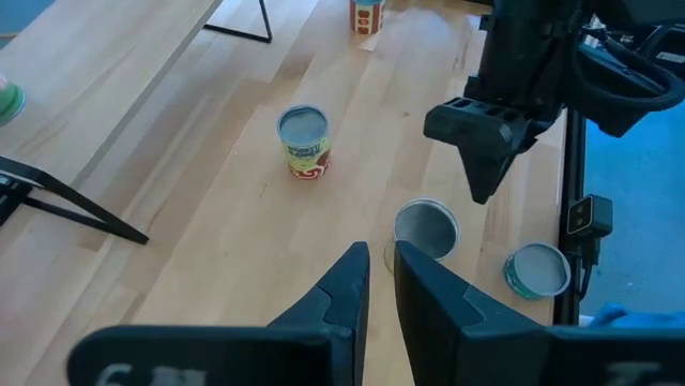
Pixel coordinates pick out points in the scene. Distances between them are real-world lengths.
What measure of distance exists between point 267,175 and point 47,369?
0.34 m

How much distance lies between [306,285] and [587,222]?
347 millimetres

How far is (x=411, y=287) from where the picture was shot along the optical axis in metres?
0.08

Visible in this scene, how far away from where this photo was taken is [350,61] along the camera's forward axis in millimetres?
599

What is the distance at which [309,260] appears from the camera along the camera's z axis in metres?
0.44

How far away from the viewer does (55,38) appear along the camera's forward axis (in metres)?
0.41

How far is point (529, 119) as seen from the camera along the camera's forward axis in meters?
0.25

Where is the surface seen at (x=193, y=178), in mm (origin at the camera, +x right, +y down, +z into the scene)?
(-219, -26, 497)

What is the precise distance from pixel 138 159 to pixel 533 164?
583mm

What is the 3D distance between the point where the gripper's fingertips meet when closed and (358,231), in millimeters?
351

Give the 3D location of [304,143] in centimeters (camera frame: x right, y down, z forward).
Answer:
(-5.0, -6.5, 42.6)

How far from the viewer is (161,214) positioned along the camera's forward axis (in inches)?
18.58

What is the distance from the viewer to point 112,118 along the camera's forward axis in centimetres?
36.0

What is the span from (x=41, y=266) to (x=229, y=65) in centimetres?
40.0

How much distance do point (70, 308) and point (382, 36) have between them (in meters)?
0.62

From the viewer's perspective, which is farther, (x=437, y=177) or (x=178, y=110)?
(x=178, y=110)

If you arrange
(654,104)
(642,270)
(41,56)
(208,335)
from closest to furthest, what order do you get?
(208,335) → (654,104) → (41,56) → (642,270)

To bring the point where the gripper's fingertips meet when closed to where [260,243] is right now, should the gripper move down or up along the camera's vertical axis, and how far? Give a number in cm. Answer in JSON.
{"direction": "down", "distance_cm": 4.3}

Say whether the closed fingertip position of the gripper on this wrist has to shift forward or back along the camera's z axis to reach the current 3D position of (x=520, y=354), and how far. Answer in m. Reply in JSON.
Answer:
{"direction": "back", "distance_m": 0.069}

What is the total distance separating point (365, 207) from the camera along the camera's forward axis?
475 millimetres

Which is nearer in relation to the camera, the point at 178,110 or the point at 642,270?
the point at 178,110

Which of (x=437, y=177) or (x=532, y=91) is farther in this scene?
(x=437, y=177)

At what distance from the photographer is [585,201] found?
0.43 m

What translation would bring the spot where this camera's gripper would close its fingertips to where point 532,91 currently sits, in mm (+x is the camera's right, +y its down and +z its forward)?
(119, -91, 128)

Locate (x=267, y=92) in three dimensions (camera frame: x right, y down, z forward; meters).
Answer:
(-0.128, -0.170, 0.568)

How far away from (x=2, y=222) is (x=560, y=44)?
664 millimetres

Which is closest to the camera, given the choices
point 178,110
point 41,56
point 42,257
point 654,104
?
point 654,104
